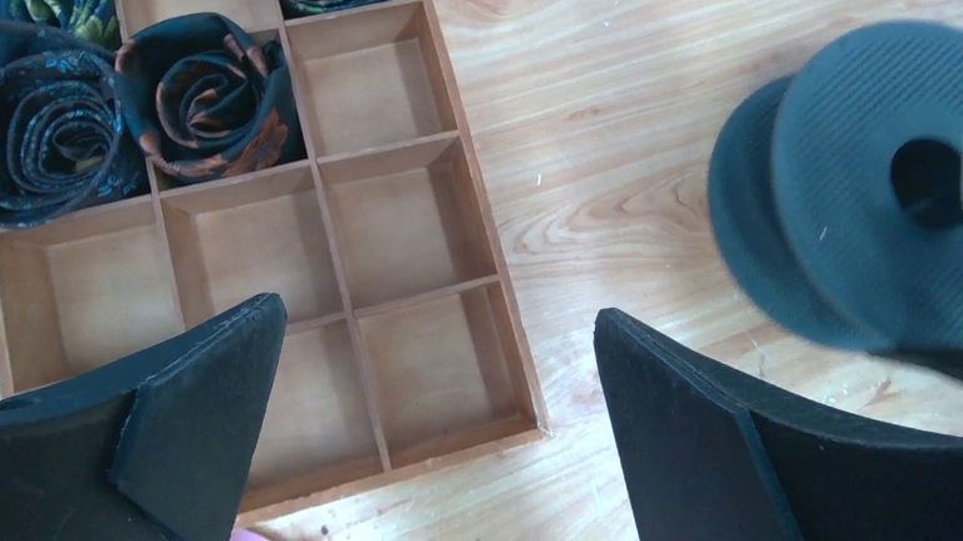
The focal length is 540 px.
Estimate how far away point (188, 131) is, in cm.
29.2
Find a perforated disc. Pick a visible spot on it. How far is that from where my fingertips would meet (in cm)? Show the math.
Where the fingertips would meet: pixel (437, 312), depth: about 14.9 cm
Perforated disc: pixel (871, 101), depth: about 31.1 cm
Forward = object depth - fingertip depth = 31.1 - 14.9 = 16.2 cm
Right of the fingertips: about 25.2 cm
Down from the fingertips: about -10.2 cm
Total distance = sqrt(forward^2 + right^2 + down^2) = sqrt(16.2^2 + 25.2^2 + (-10.2)^2) = 31.6 cm
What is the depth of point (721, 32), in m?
0.386
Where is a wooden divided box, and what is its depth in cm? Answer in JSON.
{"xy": [350, 230], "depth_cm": 33.6}
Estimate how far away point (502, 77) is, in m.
0.364
